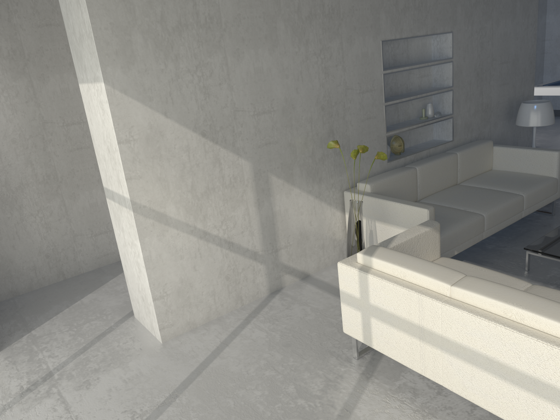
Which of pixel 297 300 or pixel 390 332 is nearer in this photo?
pixel 390 332

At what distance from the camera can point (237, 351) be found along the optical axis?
2948 mm

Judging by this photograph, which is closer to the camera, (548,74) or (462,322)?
(462,322)

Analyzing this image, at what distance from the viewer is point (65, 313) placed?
3.69 m

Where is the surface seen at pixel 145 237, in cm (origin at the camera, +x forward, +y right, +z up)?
(293, -81, -17)

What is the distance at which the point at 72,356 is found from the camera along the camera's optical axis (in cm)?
310

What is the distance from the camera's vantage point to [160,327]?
310 cm

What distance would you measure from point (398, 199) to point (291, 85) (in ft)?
3.63

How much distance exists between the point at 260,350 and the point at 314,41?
2.12 meters

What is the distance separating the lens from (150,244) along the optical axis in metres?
2.96

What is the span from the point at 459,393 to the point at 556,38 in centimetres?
822

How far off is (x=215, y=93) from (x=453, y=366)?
2043 mm

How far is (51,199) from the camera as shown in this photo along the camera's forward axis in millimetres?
4104

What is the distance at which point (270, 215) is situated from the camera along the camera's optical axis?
347 cm

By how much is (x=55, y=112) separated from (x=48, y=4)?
0.84 meters

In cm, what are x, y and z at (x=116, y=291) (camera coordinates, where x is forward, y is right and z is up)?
(395, -133, -66)

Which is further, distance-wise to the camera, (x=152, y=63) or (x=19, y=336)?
(x=19, y=336)

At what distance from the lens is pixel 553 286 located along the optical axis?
3.23 m

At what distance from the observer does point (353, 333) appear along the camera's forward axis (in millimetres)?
2658

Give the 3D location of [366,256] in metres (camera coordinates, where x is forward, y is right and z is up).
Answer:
(2.50, 0.45, -0.24)

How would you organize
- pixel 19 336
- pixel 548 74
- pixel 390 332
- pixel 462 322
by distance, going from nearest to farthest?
1. pixel 462 322
2. pixel 390 332
3. pixel 19 336
4. pixel 548 74

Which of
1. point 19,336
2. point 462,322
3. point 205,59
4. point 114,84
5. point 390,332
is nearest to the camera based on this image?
point 462,322

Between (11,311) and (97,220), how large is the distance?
1.01 m
